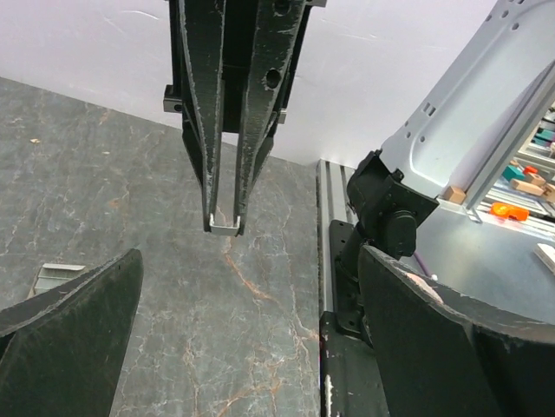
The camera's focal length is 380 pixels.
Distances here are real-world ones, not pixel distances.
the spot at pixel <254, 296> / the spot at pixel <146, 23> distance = 19.5 inches
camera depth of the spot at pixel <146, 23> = 24.1 inches
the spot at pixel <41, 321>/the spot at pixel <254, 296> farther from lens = The spot at pixel <254, 296>
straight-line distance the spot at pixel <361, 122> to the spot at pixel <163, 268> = 18.1 inches
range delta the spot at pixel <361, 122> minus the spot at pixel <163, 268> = 11.7 inches
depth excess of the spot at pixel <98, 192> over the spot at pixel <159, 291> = 3.7 inches
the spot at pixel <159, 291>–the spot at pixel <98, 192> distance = 6.9 inches
